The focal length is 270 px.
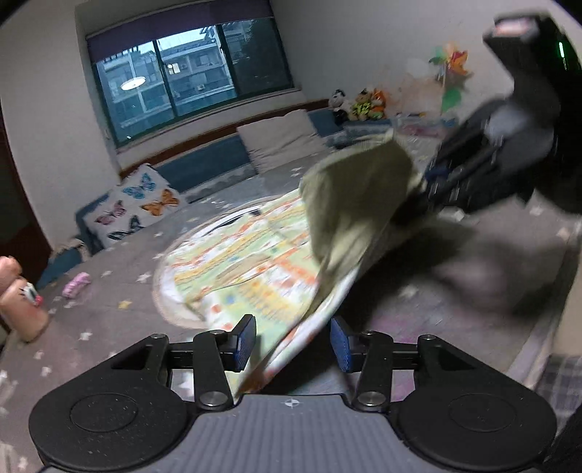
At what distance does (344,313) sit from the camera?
214 millimetres

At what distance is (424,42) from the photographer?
121.8 centimetres

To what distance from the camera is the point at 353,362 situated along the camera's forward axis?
9.9 centimetres

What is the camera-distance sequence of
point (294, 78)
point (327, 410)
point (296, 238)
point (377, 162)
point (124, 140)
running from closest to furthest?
point (327, 410)
point (377, 162)
point (296, 238)
point (124, 140)
point (294, 78)

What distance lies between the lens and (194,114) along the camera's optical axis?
2284 mm

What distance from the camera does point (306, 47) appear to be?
2.152m

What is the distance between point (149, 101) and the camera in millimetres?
2079

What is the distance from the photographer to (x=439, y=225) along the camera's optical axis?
284mm

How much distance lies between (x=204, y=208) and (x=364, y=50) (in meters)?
2.053

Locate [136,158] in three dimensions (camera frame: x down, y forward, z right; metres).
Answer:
(-0.889, 2.061, -1.441)

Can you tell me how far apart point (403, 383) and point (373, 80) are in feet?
7.584

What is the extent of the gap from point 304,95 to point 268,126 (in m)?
1.197

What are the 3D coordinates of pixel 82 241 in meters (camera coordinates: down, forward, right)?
(-0.093, 1.375, -1.389)

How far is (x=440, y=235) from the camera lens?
0.267 metres

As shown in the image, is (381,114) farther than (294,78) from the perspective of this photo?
No

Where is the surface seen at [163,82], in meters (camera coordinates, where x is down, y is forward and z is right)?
(-1.728, 2.063, -1.311)

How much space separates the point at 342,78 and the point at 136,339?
2.569 m

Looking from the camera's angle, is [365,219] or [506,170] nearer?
[506,170]

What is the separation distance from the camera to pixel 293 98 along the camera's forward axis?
2617 mm

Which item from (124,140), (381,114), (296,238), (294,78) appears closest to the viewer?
(296,238)

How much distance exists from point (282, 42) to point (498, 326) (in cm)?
334.8

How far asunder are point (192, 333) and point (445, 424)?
0.235 m

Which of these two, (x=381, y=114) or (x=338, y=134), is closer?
(x=381, y=114)
